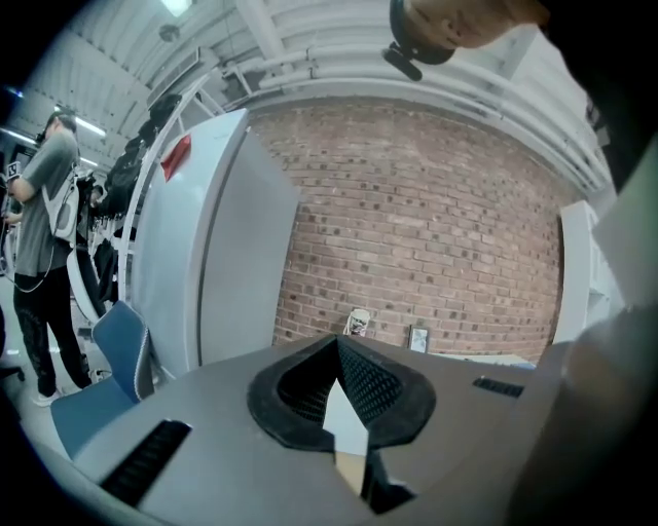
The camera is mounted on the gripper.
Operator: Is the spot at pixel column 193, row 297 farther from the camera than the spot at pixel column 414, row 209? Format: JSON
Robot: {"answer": false}
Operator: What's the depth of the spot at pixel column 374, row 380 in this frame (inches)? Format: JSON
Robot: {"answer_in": 2.6}
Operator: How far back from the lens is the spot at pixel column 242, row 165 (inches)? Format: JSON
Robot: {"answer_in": 15.1}
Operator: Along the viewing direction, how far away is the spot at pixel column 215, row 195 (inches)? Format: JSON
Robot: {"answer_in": 12.6}
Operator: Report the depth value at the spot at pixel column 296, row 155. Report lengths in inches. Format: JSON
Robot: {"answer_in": 36.5}
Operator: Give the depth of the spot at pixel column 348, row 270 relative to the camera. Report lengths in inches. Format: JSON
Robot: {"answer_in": 31.8}
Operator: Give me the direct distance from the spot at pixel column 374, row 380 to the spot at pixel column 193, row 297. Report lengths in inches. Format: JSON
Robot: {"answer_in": 17.2}
